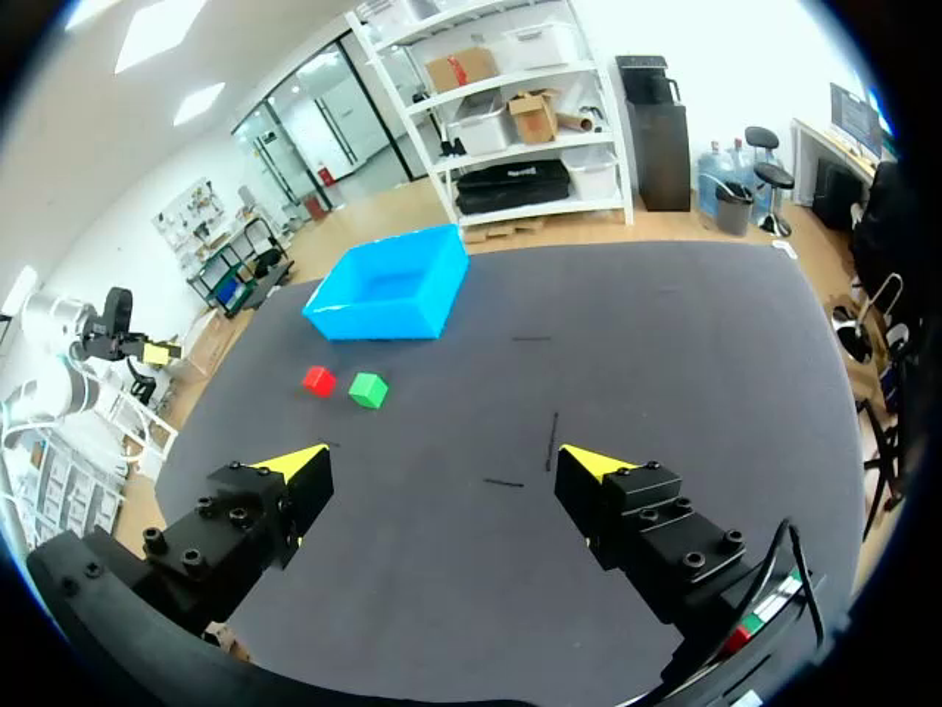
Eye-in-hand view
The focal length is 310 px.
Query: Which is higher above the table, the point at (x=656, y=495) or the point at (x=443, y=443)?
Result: the point at (x=656, y=495)
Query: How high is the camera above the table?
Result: 27 cm
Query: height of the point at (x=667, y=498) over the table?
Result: 18 cm
